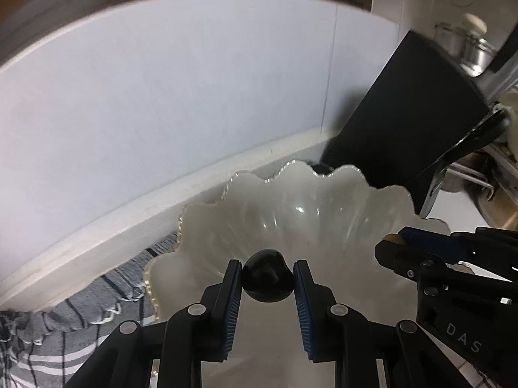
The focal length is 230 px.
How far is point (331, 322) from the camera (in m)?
0.07
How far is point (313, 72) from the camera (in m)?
0.25
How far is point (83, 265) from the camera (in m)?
0.20
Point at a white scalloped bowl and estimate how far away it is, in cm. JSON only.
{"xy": [308, 200], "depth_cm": 24.8}
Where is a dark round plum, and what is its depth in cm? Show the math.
Pixel: (268, 276)
Opposite edges: (253, 254), (279, 301)
Span in the image = √((279 - 253)² + (301 - 254)²) = 54 px
Real span ≈ 2.9 cm
Depth = focal length × real span / span in the image = 230 × 2.9 / 54 = 12.4 cm
